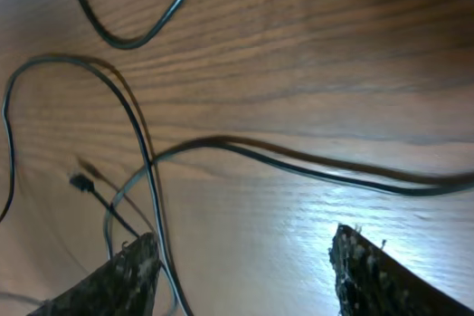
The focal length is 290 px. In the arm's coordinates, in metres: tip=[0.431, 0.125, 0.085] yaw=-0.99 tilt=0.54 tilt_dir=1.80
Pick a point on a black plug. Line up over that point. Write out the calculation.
Black plug: at (83, 184)
Where the gripper would land: (315, 176)
Gap right in the image ≈ -0.228 m
Gap up in the image ≈ -0.047 m
Image right, in the arm's axes = (cos(yaw), sin(yaw)) = (cos(-0.99), sin(-0.99)) = (0.549, -0.836)
Image up, in the arm's axes = (-sin(yaw), cos(yaw)) = (0.836, 0.549)
Move = gap right × image right + gap up × image up = -0.228 × (0.549, -0.836) + (-0.047) × (0.836, 0.549) = (-0.164, 0.165) m
Target = tip + move = (0.431, 0.125) + (-0.164, 0.165) = (0.267, 0.290) m
Length of the move = √((-0.164)² + 0.165²) = 0.233 m
Lined up before the move (within 0.02 m)? 0.233 ≥ 0.02, so no
